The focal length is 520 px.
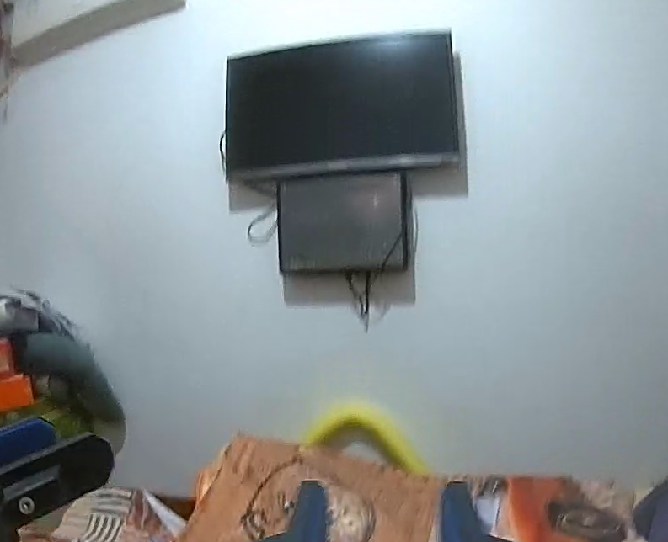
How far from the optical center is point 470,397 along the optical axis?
1.53m

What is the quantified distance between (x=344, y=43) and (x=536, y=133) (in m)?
0.66

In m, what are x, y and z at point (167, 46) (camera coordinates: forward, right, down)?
(1.793, -0.635, -0.877)

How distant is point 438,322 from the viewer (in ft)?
5.12

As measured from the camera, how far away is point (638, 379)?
140.7cm

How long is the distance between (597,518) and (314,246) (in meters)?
1.10

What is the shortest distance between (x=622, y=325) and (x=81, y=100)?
2.15 meters

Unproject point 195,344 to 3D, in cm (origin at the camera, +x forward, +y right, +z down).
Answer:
(174.8, -48.0, 24.3)

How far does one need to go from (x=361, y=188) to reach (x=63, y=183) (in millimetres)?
1225

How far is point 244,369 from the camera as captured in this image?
1.71 meters

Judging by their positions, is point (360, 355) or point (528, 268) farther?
point (360, 355)

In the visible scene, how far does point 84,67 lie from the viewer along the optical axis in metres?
1.89

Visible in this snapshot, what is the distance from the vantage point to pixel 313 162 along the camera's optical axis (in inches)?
62.14

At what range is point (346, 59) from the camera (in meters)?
1.56

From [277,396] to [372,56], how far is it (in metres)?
1.14

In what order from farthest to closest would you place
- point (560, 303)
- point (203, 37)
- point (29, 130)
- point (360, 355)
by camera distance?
point (29, 130), point (203, 37), point (360, 355), point (560, 303)

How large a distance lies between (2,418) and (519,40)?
207.2 centimetres

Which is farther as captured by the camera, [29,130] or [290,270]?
[29,130]

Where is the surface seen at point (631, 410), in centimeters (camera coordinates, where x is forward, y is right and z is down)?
(141.0, 94.1, 41.0)

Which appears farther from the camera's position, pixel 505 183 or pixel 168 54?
pixel 168 54

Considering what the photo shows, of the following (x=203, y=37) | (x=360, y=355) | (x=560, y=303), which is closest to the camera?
(x=560, y=303)

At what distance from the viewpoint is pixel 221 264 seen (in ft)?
5.67

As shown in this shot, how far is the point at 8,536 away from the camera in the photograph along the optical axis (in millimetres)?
110
